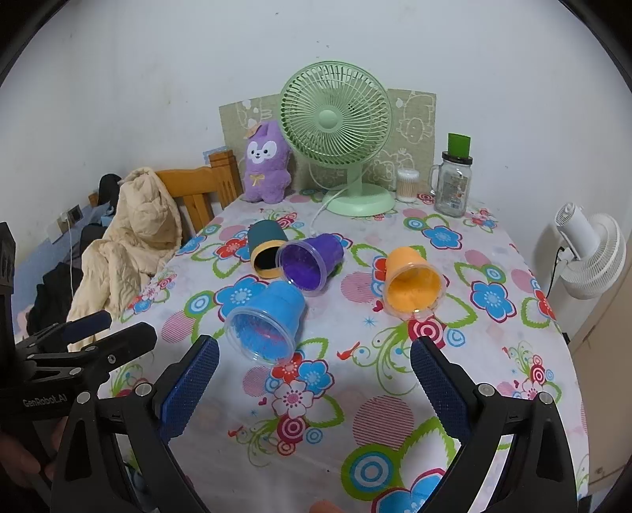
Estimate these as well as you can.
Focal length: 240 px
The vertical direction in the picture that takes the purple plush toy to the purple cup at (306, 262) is down.
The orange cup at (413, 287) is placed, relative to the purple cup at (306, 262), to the right in this shot.
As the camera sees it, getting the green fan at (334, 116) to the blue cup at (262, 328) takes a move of 9.6 cm to the left, 33.0 cm down and 7.8 cm back.
